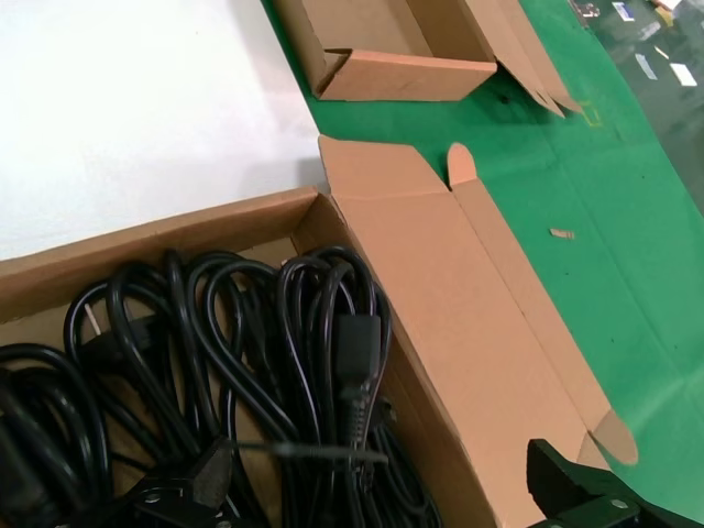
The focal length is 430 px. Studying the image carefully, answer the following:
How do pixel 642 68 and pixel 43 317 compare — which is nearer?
pixel 43 317

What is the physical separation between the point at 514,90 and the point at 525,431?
1.286ft

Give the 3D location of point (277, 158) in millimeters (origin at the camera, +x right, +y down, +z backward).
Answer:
(-53, -75, -298)

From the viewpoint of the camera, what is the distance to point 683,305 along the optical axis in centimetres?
50.2

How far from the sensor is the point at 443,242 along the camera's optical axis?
0.325 m

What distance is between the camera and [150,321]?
20.0cm

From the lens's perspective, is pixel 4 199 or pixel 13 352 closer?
pixel 13 352

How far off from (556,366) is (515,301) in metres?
0.063

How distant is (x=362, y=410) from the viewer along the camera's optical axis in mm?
196

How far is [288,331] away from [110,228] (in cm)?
11.3

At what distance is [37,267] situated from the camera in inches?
6.23

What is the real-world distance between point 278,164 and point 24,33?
158 mm

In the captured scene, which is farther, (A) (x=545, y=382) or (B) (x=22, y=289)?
(A) (x=545, y=382)

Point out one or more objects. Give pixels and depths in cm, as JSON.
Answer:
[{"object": "plug", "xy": [358, 375], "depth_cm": 19.5}]

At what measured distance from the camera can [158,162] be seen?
25.4cm

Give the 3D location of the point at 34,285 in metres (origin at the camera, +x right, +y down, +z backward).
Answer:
(-0.127, 0.007, -0.169)

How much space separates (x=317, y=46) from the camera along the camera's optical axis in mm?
313

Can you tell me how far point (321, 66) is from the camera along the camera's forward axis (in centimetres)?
31.5
